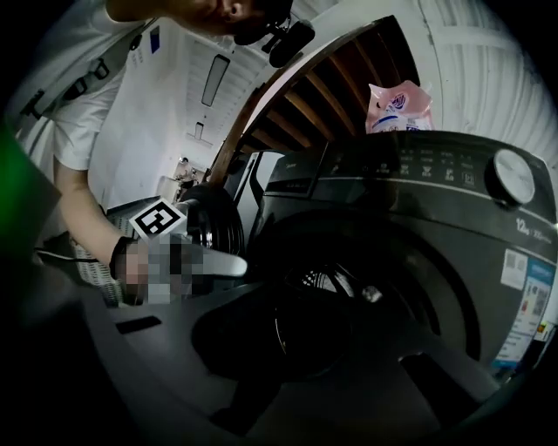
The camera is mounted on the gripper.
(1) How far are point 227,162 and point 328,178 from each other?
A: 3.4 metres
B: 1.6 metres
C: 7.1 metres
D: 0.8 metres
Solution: B
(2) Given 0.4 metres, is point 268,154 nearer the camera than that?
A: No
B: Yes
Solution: A
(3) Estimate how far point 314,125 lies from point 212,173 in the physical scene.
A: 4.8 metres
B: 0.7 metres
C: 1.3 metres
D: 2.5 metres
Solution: C
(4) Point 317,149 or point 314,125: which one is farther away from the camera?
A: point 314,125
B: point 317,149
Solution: A
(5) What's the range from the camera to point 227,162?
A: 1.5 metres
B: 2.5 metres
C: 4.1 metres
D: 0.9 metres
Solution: A
